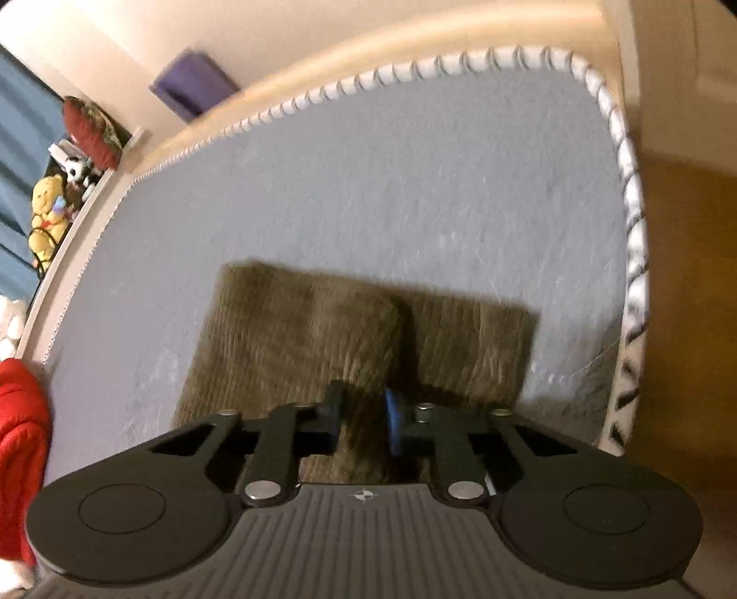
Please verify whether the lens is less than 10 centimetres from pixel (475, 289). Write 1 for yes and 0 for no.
0
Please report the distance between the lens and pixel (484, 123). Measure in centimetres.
23.5 centimetres
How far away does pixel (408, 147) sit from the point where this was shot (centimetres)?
26.7 centimetres
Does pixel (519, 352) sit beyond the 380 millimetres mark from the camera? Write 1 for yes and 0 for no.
0
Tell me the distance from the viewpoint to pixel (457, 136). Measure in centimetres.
24.3 centimetres
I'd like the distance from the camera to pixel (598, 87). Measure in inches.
7.3 inches
